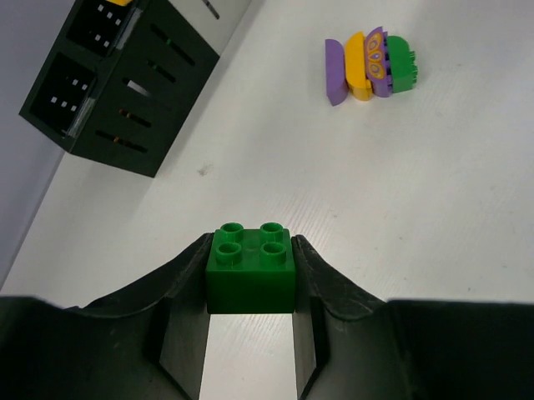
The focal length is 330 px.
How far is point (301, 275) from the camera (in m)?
0.103
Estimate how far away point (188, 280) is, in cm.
9.4
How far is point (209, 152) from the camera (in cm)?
42.0
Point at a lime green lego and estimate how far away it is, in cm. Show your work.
Location: (251, 264)
Edges: (206, 268), (294, 268)
Span in the image = 294 − 206 = 88 px
True span ≈ 3.0 cm
Depth = focal length × true span ÷ span in the image = 330 × 3.0 ÷ 88 = 11.2 cm
